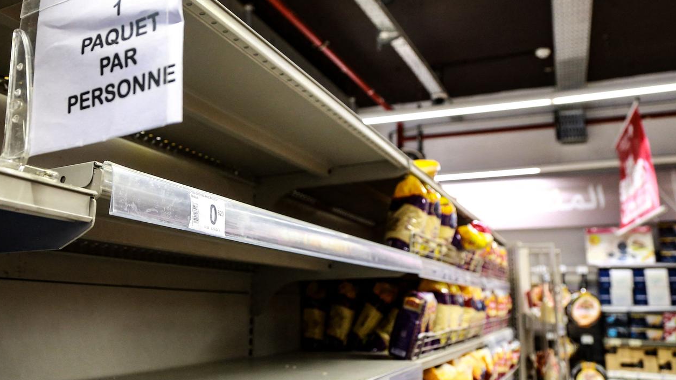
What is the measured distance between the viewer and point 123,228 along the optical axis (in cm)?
128

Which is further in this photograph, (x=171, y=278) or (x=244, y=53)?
(x=171, y=278)

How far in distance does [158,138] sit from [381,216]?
5.33ft

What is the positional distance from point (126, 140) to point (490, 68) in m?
5.76

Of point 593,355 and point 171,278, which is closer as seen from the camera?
point 171,278

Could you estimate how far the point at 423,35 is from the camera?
5.80 m

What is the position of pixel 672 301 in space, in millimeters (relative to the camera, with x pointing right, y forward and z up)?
(3807, 6175, -1266)

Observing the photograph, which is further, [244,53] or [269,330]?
[269,330]

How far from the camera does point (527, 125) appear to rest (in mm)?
7576

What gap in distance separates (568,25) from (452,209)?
3.13 metres

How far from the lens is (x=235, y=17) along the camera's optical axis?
1.09 metres

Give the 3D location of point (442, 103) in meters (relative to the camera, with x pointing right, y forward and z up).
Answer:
(1.26, 6.53, 1.05)

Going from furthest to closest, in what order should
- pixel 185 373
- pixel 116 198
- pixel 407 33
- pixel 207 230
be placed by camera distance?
pixel 407 33
pixel 185 373
pixel 207 230
pixel 116 198

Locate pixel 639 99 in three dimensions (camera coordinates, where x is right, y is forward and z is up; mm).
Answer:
(3912, 7036, 1177)

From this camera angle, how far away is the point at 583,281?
6625mm

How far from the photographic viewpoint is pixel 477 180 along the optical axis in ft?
25.7

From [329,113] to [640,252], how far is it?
616 centimetres

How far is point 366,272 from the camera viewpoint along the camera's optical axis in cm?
209

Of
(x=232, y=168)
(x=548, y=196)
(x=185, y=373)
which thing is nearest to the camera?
(x=185, y=373)

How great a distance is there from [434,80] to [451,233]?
12.3ft

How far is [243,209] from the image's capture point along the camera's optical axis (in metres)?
1.02

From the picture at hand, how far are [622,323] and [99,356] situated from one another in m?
6.33

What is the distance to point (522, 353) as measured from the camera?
454 cm
